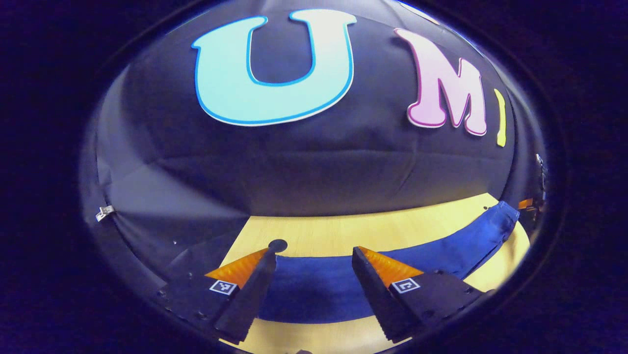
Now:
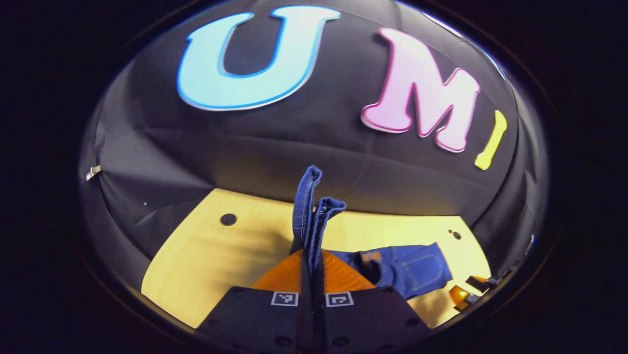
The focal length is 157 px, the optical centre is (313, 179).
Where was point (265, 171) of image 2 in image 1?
[313, 187]
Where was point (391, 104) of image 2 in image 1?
[427, 101]
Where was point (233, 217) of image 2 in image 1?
[282, 242]
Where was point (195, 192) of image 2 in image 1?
[228, 224]
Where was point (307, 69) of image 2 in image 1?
[349, 72]
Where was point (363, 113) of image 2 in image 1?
[408, 113]
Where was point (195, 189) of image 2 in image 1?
[228, 220]
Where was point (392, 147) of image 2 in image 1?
[434, 141]
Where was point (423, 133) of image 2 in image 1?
[456, 124]
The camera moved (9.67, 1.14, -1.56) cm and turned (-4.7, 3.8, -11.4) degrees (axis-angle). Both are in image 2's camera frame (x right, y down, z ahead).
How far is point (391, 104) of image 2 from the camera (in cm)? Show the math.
Same point in image 1: (427, 101)
Lens distortion: too large to triangulate
Depth: about 23.3 cm
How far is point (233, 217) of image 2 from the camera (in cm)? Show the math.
Same point in image 1: (282, 242)
Lens distortion: too large to triangulate
Depth: about 40.7 cm
